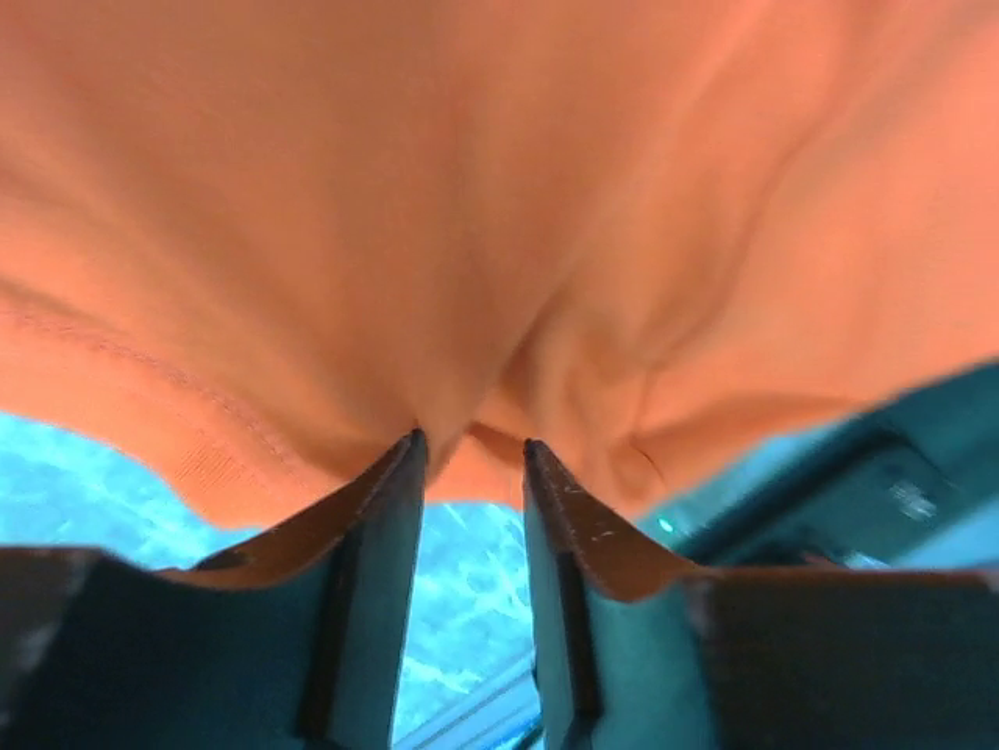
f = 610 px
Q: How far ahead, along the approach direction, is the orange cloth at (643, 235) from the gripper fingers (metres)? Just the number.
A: 0.038
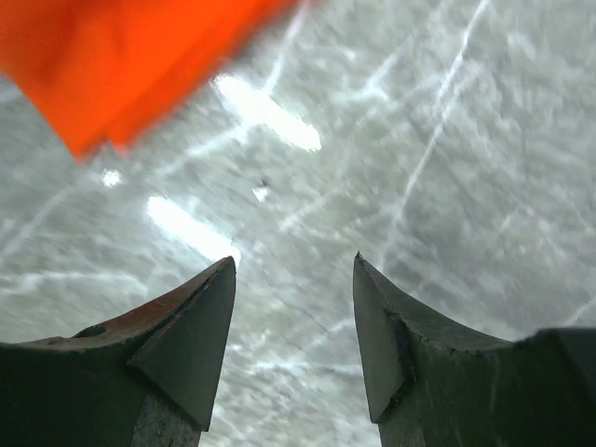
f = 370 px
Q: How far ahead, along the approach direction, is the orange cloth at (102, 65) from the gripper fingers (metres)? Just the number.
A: 0.144
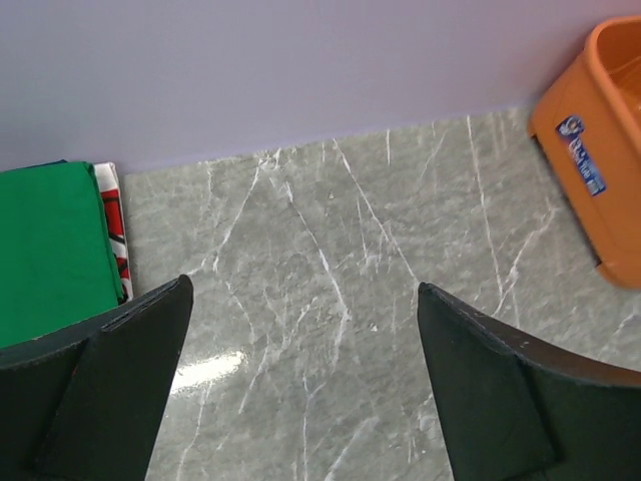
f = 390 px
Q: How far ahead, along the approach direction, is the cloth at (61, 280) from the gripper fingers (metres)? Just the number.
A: 0.139
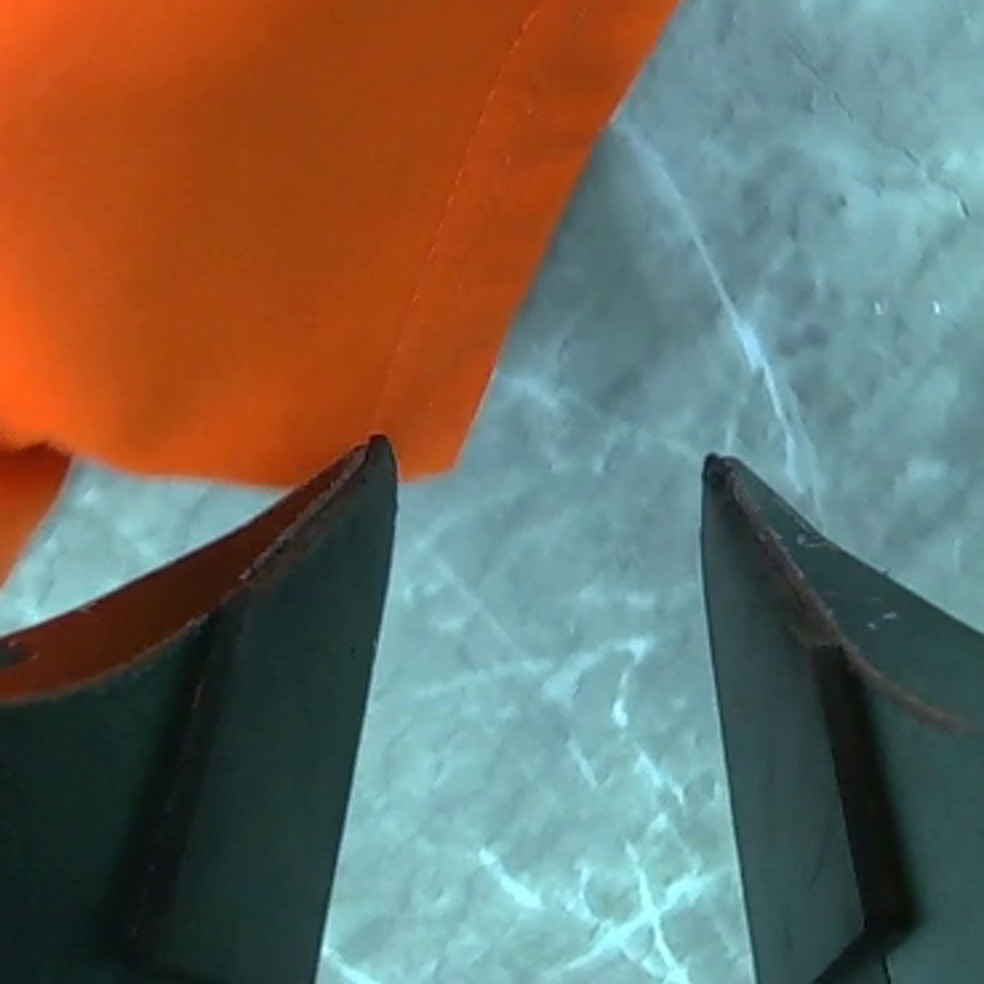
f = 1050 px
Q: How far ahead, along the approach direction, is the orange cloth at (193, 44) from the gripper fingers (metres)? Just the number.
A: 0.022
